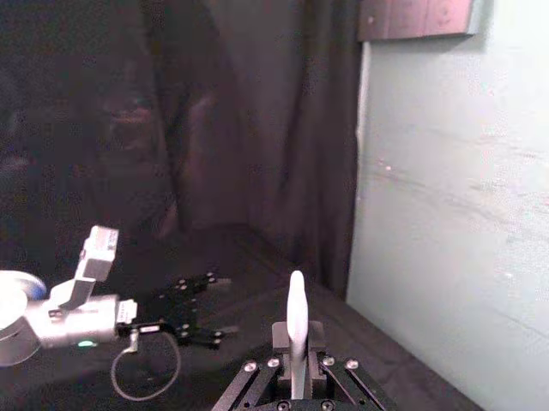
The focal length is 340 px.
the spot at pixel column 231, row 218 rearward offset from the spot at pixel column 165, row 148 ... 15 cm
